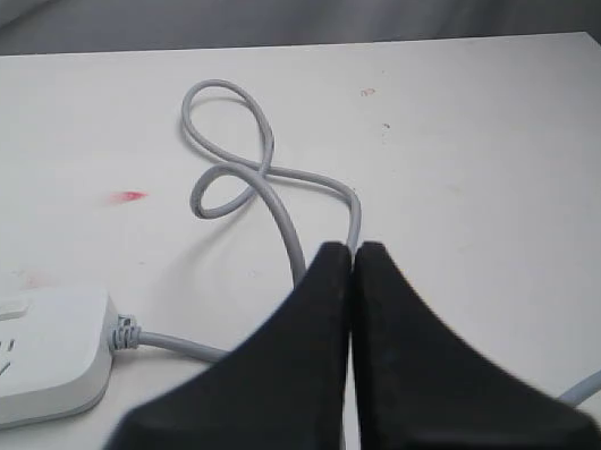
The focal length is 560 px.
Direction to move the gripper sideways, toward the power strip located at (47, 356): left.
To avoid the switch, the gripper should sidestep right.
